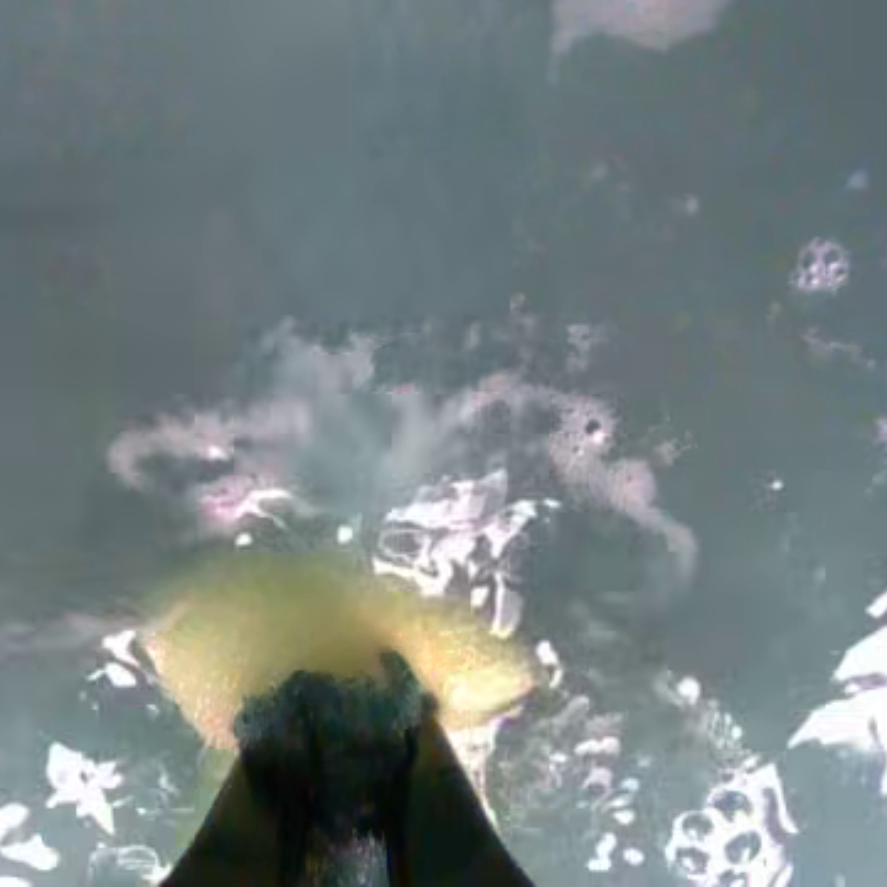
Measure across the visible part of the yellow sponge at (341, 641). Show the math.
Real span ≈ 4.0 cm
Endpoints: (145, 657), (489, 630)
Span in the image = √((489 − 145)² + (657 − 630)²) = 345 px
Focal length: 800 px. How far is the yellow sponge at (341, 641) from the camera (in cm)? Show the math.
Depth = focal length × real span / span in the image = 800 × 4.0 / 345 = 9.3 cm
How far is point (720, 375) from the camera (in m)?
0.085
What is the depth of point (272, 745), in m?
0.080
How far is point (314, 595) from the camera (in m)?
0.090
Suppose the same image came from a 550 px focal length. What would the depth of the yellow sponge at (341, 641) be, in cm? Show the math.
Depth = focal length × real span / span in the image = 550 × 4.0 / 345 = 6.4 cm
